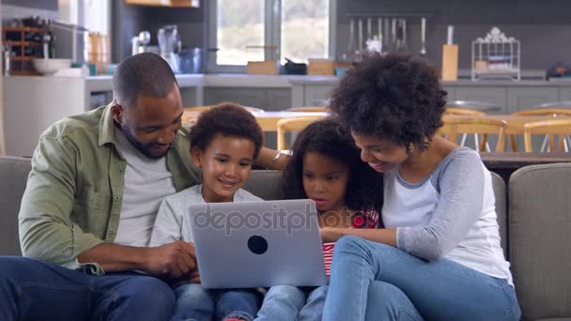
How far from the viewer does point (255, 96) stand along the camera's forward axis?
7293mm

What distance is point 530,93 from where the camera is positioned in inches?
245

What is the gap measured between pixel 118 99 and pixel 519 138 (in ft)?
15.2

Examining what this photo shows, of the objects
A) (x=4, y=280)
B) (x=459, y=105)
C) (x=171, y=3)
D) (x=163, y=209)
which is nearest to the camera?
(x=4, y=280)

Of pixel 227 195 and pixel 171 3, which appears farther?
pixel 171 3

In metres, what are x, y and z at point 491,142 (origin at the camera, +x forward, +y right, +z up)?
(6.16, 1.50, 0.13)

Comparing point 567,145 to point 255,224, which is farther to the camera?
point 567,145

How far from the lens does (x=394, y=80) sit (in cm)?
189

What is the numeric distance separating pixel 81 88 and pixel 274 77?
263 cm

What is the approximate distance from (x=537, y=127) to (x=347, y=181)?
2.18 meters

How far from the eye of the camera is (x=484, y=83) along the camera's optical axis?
244 inches

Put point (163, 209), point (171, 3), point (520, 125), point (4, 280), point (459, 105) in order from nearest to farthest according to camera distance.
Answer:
point (4, 280), point (163, 209), point (520, 125), point (459, 105), point (171, 3)

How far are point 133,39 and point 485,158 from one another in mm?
4959

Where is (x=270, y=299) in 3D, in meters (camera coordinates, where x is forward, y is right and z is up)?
(1.85, -0.03, -0.30)

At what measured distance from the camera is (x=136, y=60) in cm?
216

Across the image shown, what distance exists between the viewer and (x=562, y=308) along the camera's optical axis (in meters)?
2.12

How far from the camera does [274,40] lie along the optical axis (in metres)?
8.02

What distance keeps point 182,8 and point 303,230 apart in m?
6.31

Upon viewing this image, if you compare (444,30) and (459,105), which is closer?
(459,105)

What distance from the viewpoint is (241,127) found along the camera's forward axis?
7.21ft

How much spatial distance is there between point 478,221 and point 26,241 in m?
1.04

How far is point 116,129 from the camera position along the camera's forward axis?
85.4 inches

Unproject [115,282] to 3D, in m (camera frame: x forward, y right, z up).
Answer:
(1.92, -0.38, -0.28)
